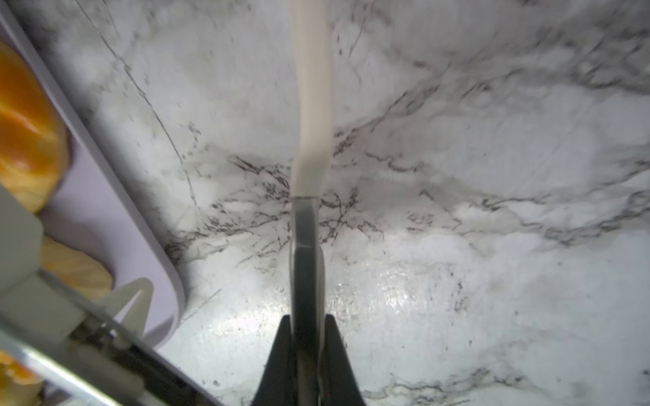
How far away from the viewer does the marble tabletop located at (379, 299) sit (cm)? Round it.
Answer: about 15 cm
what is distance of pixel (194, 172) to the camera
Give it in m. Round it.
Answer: about 0.14 m
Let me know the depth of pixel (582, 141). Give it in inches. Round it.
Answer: about 5 in
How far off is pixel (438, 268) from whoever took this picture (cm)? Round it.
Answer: about 14 cm
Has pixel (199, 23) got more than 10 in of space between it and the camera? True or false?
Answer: false
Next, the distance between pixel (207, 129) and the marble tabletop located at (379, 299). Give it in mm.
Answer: about 140 mm
